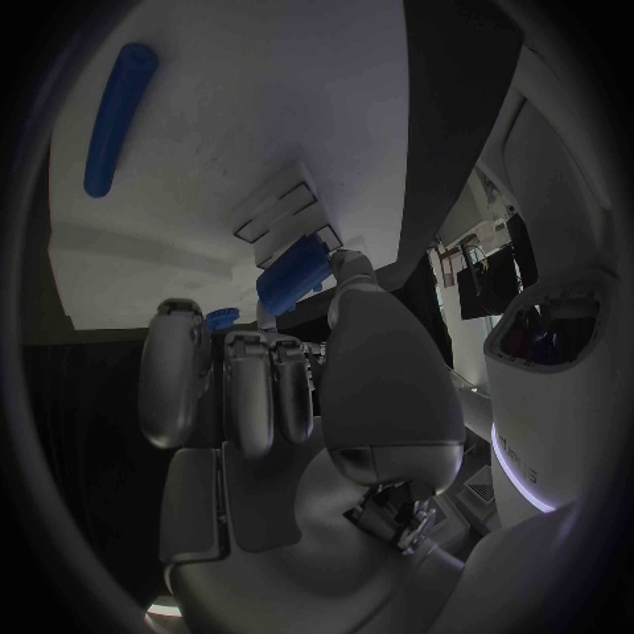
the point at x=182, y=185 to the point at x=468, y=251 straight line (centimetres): 144
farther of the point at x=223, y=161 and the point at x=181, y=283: point at x=181, y=283
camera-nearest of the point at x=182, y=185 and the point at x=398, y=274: point at x=182, y=185
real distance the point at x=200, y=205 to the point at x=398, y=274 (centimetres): 44
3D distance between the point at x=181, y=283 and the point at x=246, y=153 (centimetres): 11
